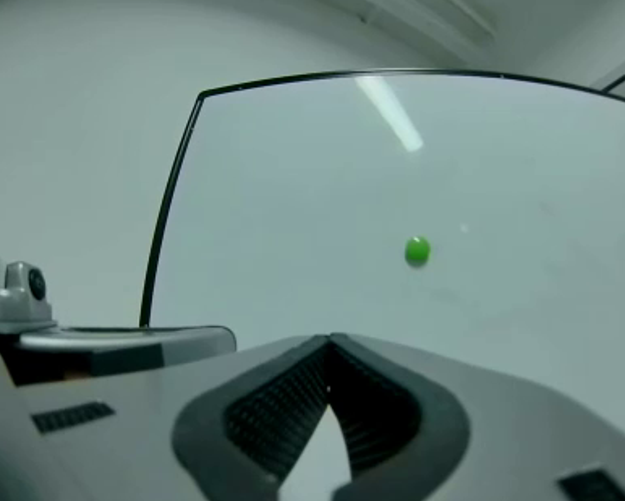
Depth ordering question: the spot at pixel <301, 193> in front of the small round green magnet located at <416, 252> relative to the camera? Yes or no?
no
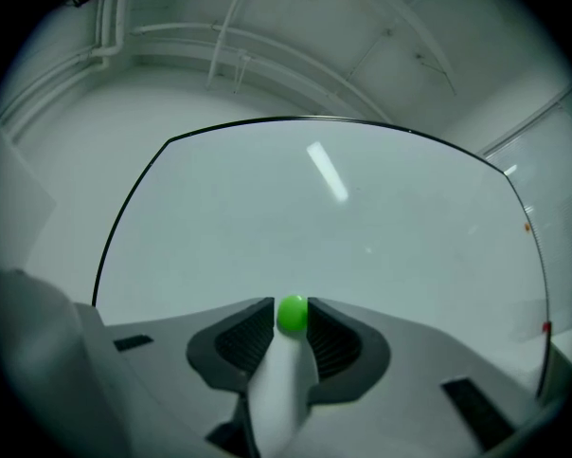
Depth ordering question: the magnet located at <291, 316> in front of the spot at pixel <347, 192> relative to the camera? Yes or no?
yes
